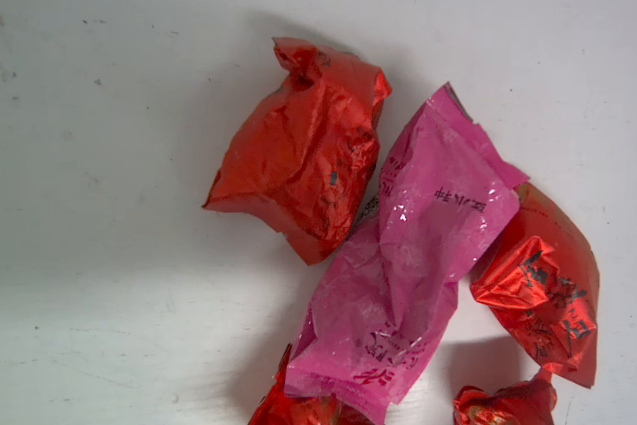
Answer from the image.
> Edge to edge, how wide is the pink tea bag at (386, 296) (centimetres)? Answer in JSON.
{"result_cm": 4.8}
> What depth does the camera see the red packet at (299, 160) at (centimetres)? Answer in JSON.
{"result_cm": 13.9}
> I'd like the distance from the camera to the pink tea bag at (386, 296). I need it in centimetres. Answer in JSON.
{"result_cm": 15.1}
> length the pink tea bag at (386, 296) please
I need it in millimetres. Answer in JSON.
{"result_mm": 113}
